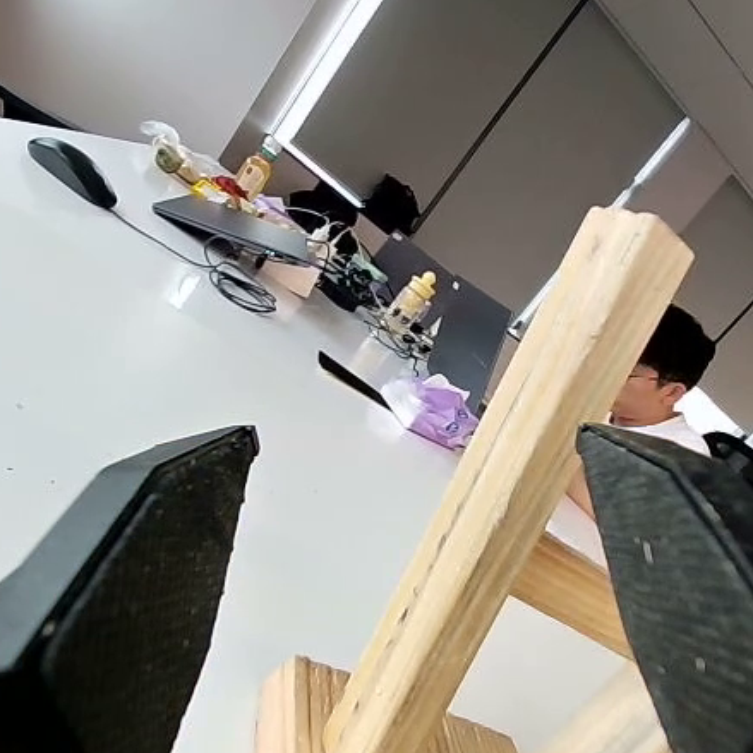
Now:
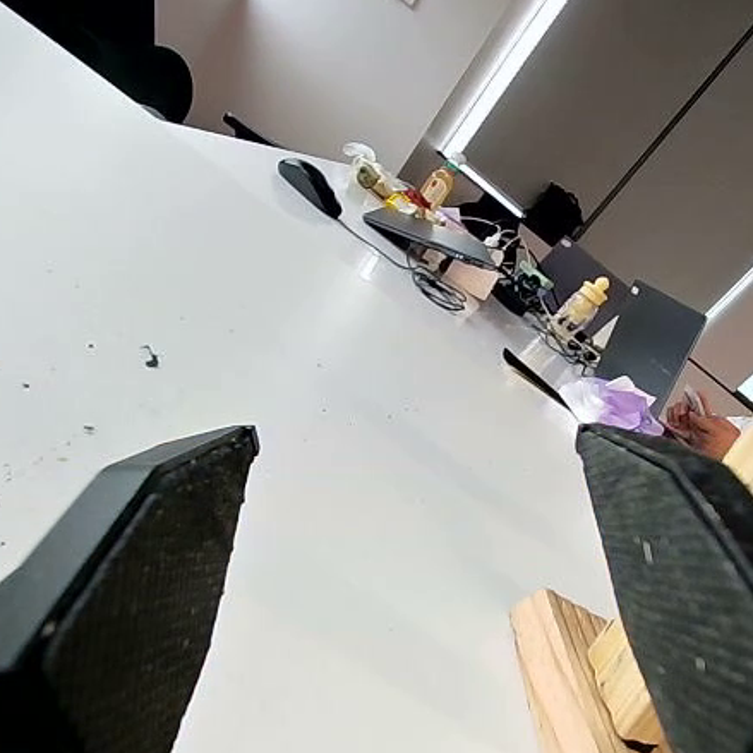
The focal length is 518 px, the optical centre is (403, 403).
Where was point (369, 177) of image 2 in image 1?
[170, 160]
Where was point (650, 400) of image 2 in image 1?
[465, 395]
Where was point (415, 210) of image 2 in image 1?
[228, 199]
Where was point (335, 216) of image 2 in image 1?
[107, 207]
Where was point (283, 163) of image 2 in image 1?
[35, 144]
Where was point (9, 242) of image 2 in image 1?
out of view
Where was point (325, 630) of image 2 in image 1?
out of view
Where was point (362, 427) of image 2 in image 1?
[73, 489]
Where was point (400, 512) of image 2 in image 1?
hidden
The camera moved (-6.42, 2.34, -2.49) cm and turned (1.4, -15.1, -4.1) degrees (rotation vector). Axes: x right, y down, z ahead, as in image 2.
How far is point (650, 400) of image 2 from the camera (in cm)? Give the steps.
Same point in image 1: (465, 395)
Lens distortion: small
Without the rotation = (465, 395) rotated by (-1.4, 15.1, 4.1) degrees = (611, 418)
Parallax in x = 611 - 650 = -39 px
Pixels from centre = 611 - 403 = 208 px
Depth = (focal length * move right - pixels from centre * move ahead) / parallax = (518 * (-6.42) - 208 * (-2.49)) / (-39) = (-3325.56 - (-517.92)) / (-39) = -2807.64 / (-39) = 72.0 cm
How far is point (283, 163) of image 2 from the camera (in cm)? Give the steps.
Same point in image 1: (35, 144)
Lens distortion: small
Without the rotation = (35, 144) rotated by (-1.4, 15.1, 4.1) degrees = (230, 174)
Parallax in x = 230 - 283 = -53 px
Pixels from centre = 230 - 403 = -173 px
Depth = (focal length * move right - pixels from centre * move ahead) / parallax = (518 * (-6.42) - (-173) * (-2.49)) / (-53) = (-3325.56 - 430.77) / (-53) = -3756.33 / (-53) = 70.9 cm
